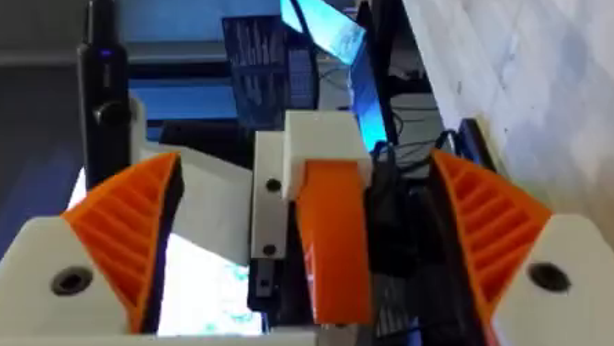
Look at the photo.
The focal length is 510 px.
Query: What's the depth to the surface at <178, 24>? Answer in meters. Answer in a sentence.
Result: From the lens, the surface at <178, 24> is about 3.963 meters away.
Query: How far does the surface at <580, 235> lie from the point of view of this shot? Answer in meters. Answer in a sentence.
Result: The camera sees the surface at <580, 235> at a depth of 0.122 meters.
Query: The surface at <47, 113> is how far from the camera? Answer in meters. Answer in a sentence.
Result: The camera is separated from the surface at <47, 113> by 3.143 meters.
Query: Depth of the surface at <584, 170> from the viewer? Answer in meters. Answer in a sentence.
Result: The range from the camera to the surface at <584, 170> is 0.320 meters.
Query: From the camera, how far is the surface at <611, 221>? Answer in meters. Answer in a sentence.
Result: In this image, the depth of the surface at <611, 221> is roughly 0.294 meters.
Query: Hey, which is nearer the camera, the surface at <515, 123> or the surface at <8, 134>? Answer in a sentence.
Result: Weighing the surface at <515, 123> against the surface at <8, 134> for camera distance, the nearer is the surface at <515, 123>.
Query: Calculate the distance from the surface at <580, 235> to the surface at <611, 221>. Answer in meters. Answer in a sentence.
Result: distance from the surface at <580, 235> to the surface at <611, 221> is roughly 0.204 meters
